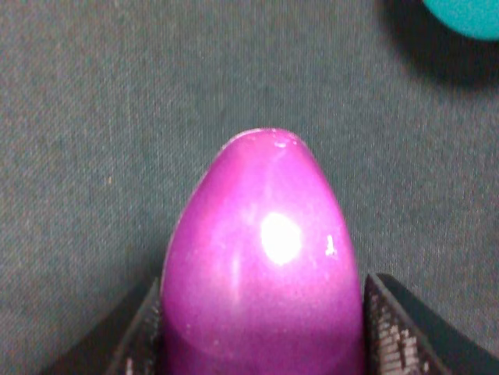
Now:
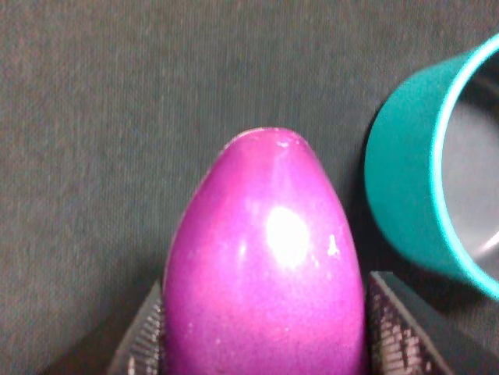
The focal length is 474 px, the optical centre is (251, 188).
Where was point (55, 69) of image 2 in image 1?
out of view
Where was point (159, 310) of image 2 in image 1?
moved
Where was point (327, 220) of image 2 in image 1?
moved
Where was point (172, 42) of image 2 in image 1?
out of view
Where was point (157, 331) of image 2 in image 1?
moved
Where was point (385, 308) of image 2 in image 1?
on the gripper
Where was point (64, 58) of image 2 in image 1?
out of view
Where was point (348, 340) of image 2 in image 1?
moved
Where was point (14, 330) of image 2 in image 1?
[65, 84]
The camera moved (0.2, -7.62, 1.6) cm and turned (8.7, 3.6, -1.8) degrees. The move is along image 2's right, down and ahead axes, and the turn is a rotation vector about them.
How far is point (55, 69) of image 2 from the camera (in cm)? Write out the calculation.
Match in image 1: out of view, so can't triangulate
Depth ≈ 20.0 cm
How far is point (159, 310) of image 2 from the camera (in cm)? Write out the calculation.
Match in image 1: it moved, so can't triangulate
Depth ≈ 11.3 cm
